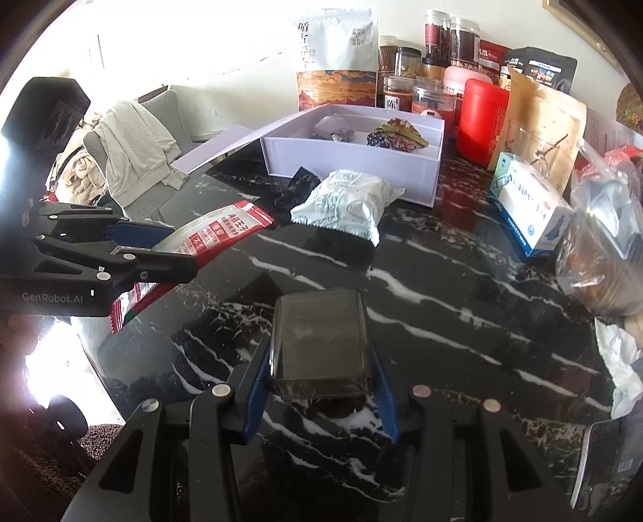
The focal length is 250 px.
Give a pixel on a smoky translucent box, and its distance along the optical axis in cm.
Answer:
(320,345), 9.9 cm

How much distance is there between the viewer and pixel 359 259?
0.709ft

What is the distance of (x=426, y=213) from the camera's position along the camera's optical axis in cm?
25.3

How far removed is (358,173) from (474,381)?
219 mm

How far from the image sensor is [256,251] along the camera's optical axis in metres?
0.232

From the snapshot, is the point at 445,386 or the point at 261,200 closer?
the point at 445,386

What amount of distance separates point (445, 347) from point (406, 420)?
113 mm

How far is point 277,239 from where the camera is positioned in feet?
0.791

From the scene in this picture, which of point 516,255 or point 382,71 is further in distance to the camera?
point 382,71

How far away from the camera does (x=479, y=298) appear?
180mm

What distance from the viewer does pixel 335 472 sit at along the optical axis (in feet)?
0.373

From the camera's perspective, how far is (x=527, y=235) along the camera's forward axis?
0.200 metres

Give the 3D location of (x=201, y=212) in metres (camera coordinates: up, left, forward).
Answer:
(0.085, 0.155, 0.291)

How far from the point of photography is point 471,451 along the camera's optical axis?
0.176ft

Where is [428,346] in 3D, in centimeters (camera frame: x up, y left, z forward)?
(-5.0, -7.8, 16.0)

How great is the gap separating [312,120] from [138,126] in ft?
2.599

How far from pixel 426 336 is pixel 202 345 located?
6.74 inches

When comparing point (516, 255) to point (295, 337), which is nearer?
point (295, 337)
